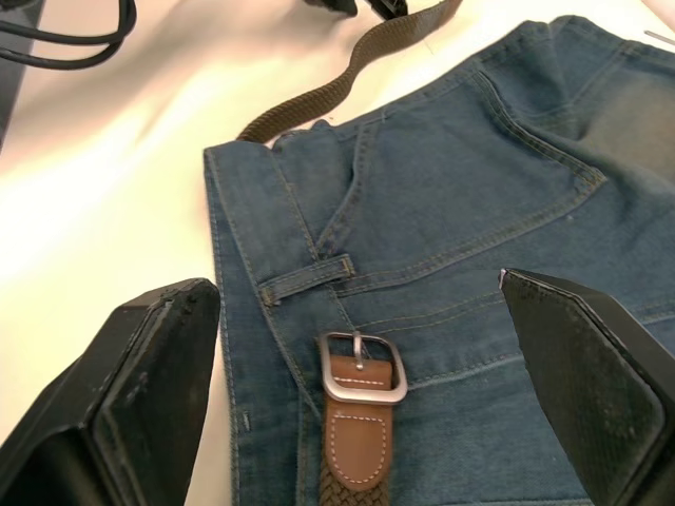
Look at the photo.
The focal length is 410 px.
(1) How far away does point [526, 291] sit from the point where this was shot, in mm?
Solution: 89 millimeters
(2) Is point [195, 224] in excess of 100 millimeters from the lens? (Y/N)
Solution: Y
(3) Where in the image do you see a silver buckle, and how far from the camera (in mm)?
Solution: [363, 367], 198 millimeters
